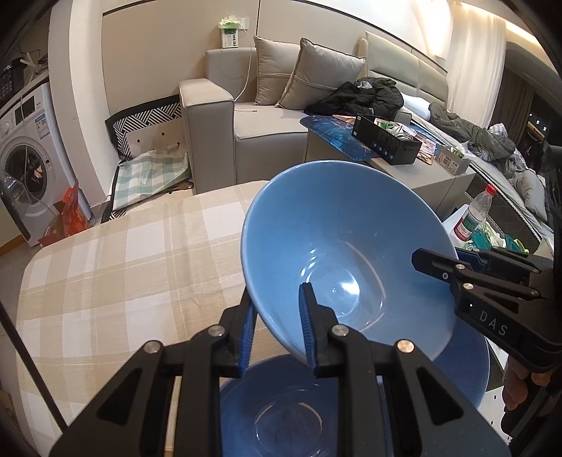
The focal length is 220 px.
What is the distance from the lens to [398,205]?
0.177m

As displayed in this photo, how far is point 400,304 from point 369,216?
8.8cm

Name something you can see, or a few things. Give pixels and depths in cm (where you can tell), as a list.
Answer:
- large light blue bowl (337, 243): 20.3 cm
- blue plate (471, 369)
- checked tablecloth (105, 274): 26.5 cm
- darker blue bowl (281, 415): 16.5 cm
- grey sofa (246, 120): 93.7 cm

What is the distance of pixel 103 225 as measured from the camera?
32.8 centimetres

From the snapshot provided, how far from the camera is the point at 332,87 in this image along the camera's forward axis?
993 millimetres

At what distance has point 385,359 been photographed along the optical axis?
6.4cm

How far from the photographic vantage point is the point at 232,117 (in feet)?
2.376

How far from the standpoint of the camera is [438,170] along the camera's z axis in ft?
1.760

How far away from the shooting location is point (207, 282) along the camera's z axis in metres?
0.286

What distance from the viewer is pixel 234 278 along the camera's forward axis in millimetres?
295

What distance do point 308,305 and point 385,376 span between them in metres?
0.049

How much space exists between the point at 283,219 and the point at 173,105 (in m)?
1.471

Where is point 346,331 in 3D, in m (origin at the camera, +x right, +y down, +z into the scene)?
(0.026, 0.038, 0.075)

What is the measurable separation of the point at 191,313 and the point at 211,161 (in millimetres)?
716

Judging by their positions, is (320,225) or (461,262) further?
(320,225)

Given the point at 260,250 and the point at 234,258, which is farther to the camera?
the point at 234,258

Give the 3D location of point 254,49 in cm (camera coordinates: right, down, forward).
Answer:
(-15.7, -114.9, 96.7)

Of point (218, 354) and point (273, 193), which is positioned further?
point (273, 193)
